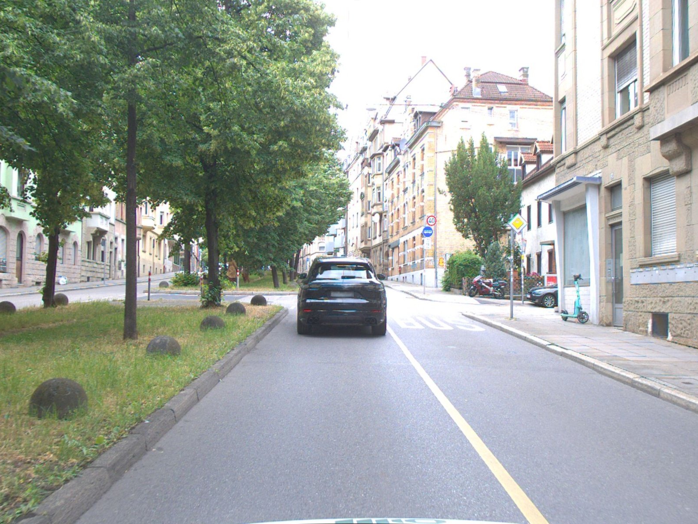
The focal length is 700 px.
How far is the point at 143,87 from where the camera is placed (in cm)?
1106

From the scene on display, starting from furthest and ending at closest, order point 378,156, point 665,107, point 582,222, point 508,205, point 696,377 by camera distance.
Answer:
point 378,156 → point 508,205 → point 582,222 → point 665,107 → point 696,377

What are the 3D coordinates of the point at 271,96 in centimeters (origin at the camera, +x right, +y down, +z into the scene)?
(-137, -277, 1242)

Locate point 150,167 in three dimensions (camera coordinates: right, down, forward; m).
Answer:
(-5.34, -2.42, 18.96)

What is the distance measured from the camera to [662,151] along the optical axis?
14.2 metres

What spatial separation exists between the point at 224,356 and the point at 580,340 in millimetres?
7767

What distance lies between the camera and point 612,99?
56.5ft

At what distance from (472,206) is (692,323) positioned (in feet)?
100

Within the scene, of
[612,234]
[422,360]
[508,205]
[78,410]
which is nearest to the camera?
[78,410]

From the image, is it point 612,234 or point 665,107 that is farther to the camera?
point 612,234

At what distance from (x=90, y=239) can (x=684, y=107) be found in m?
46.0

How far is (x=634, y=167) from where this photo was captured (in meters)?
16.2

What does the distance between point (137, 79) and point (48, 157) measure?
4.29m

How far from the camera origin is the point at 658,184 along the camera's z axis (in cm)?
1538

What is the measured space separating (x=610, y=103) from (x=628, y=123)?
1.44 meters

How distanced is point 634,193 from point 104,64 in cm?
1180

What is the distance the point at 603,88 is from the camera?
58.5ft

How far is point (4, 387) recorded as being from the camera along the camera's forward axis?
6883mm

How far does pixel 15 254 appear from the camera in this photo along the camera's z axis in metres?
39.7

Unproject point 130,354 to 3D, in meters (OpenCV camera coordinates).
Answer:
(-3.11, 1.25, 10.07)

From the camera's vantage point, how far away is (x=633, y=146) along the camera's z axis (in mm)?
16194

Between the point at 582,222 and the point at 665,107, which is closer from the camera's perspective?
the point at 665,107
